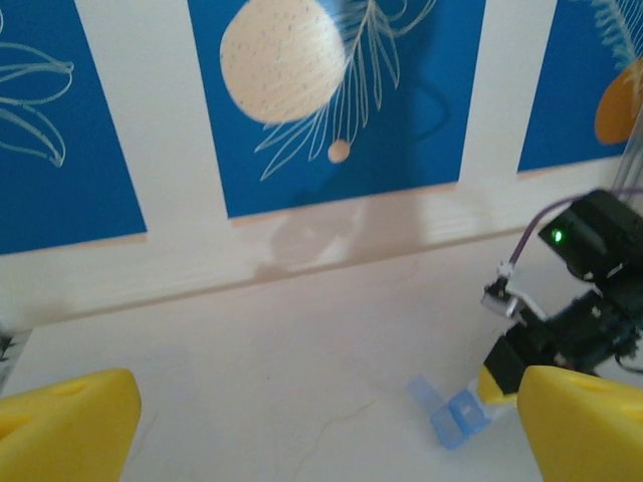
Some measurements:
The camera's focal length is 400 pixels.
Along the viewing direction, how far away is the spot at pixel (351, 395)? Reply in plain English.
The camera sees the spot at pixel (351, 395) at a depth of 50.0 cm.

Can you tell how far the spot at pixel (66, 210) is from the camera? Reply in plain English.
The camera sees the spot at pixel (66, 210) at a depth of 56.3 cm.

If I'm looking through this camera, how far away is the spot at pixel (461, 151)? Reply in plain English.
In this image, the depth of the spot at pixel (461, 151) is roughly 69.0 cm.

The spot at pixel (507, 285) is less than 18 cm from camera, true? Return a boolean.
False

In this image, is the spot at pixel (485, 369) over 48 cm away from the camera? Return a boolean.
False

